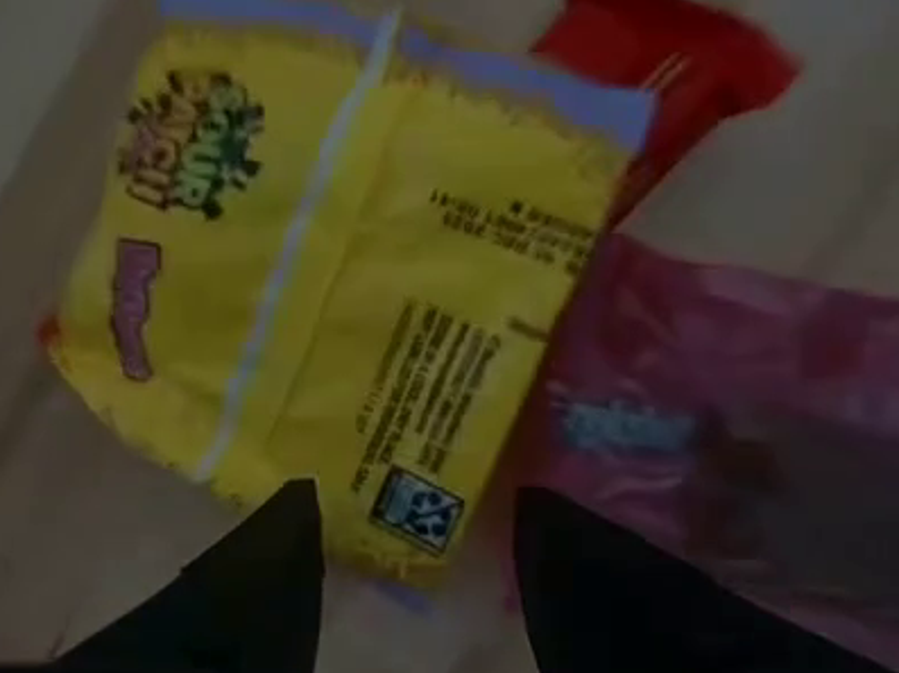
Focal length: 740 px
Q1. Hey, if I want the gripper to keep clear of the yellow packet at (336, 275), should it head down or up in the picture?
A1. Down.

Q2. To close up the space between the gripper and the red bar at (662, 71), which way should the gripper move sideways?
A2. Right.

Q3. To get the mauve packet at (809, 454) to the yellow packet at (336, 275), which way does it have to go in the frame: down or up?
A3. Up.

Q4. Would a leftward move of the gripper carry it away from the mauve packet at (809, 454)? Return a boolean.
A4. True

Q5. Which is it in the photo: is the yellow packet at (336, 275) to the left or to the right of the red bar at (662, 71)?
A5. Left.

Q6. Judging by the image, which way, down or up, should the yellow packet at (336, 275) go to reach the red bar at (662, 71)?
A6. Up.

